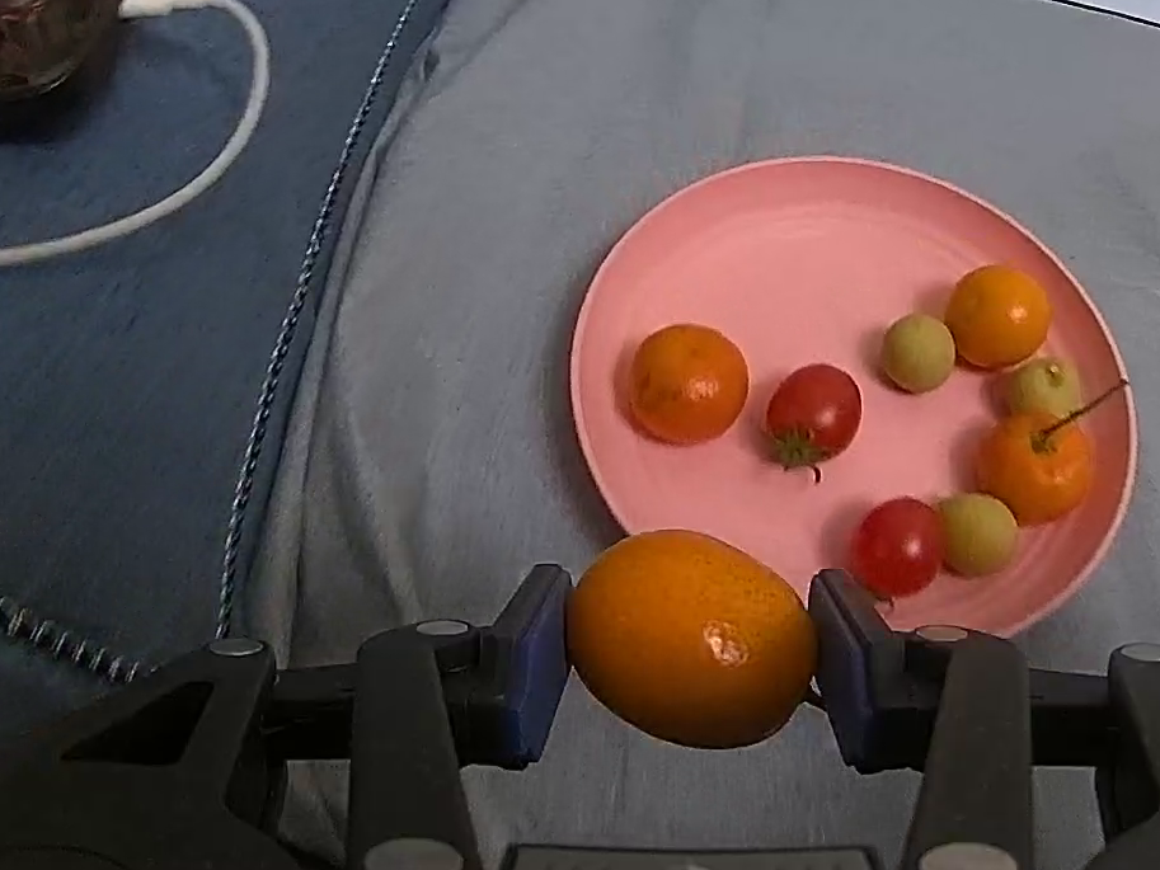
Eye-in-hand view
Looking at the gripper camera image, is the smooth oval orange fruit @ column 690, row 636 wider than 2.2 cm? Return a boolean. Answer: true
Could you work out how the smooth oval orange fruit @ column 690, row 636 must move to reach the pink plate @ column 795, row 259, in terms of the camera's left/right, up/down and forward/back? Measure in centimeters. Answer: right 3.8 cm, then up 7.6 cm, then forward 23.3 cm
